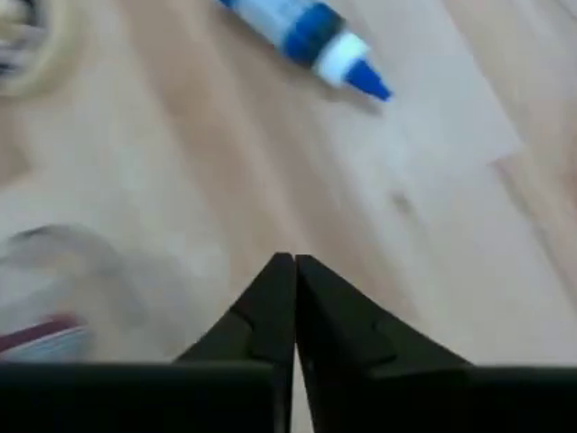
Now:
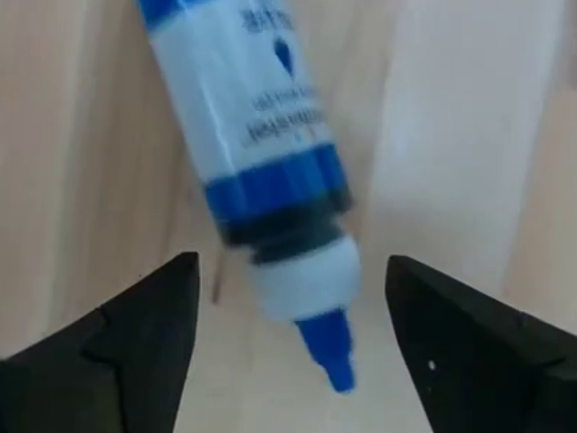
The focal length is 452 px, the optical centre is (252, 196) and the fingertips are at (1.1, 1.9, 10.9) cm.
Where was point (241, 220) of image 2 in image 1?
[302, 42]
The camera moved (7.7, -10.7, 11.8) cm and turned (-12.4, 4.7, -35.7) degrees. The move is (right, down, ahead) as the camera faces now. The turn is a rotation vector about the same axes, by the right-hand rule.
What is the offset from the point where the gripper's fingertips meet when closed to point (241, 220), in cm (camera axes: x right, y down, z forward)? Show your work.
Same point in image 1: (302, 42)
Lens distortion: small
Corrected for the turn = (302, 42) rotated by (12.4, -4.7, 35.7) degrees = (387, -14)
Shift in y = -14 - 220 = -234 px
Pixels from centre = -14 - 196 = -210 px
Depth = (focal length * move down - pixels from centre * move ahead) / shift = (452 * (-10.7) - (-210) * 11.8) / (-234) = (-4836.4 - (-2478)) / (-234) = -2358.4 / (-234) = 10.1 cm
Right of the camera = (x - centre x) * depth / focal length = (241 - 252) * 10.1 / 452 = -0.2 cm
Down from the camera = (y - centre y) * depth / focal length = (220 - 196) * 10.1 / 452 = 0.5 cm
From the fingertips = (right, down, depth) - fingertips = (-0.2, 0.5, 10.1) - (1.1, 1.9, 10.9) = (-1.3, -1.4, -0.8) cm
If I closed now, would that point be between the fingertips? maybe
